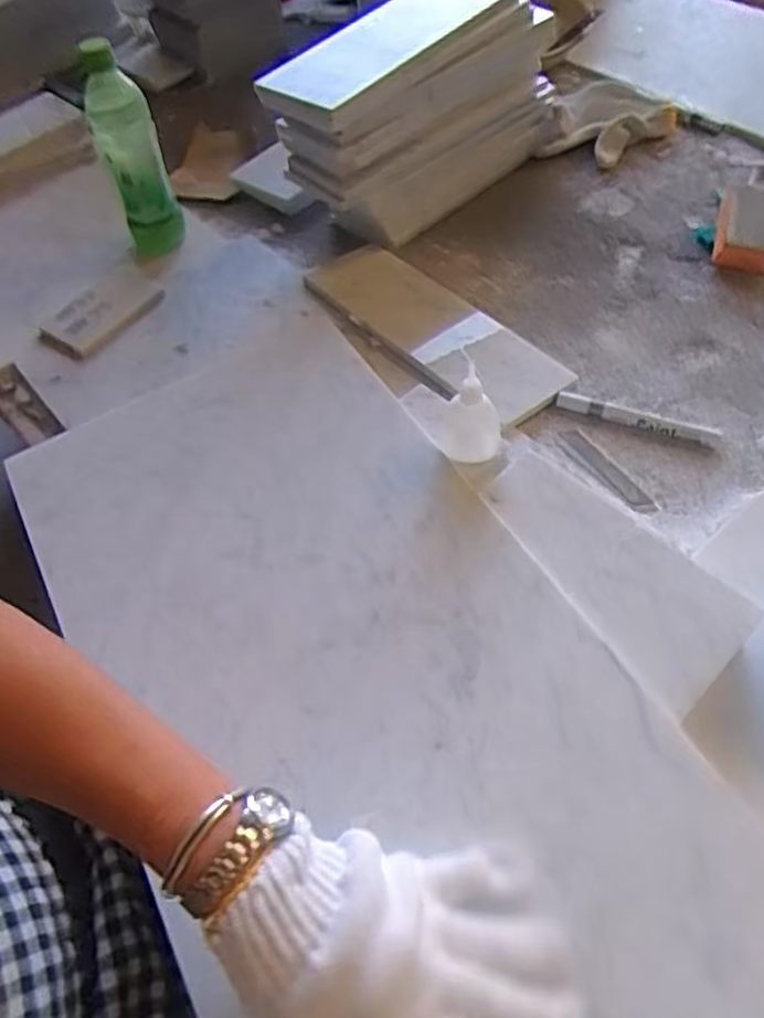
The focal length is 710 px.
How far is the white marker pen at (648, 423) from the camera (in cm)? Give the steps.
Edge pixels: (556, 399), (721, 440)
Real span across the line of sight ≈ 15.2 cm
Span in the image = √((721 − 556)² + (440 − 399)²) = 170 px
Depth = focal length × real span / span in the image = 710 × 15.2 / 170 = 63.5 cm
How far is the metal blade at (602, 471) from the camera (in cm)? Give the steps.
Edge pixels: (561, 433), (652, 513)
Real span across the line of sight ≈ 10.4 cm
Span in the image = √((652 − 561)² + (513 − 433)²) = 121 px
Depth = focal length × real span / span in the image = 710 × 10.4 / 121 = 61.0 cm
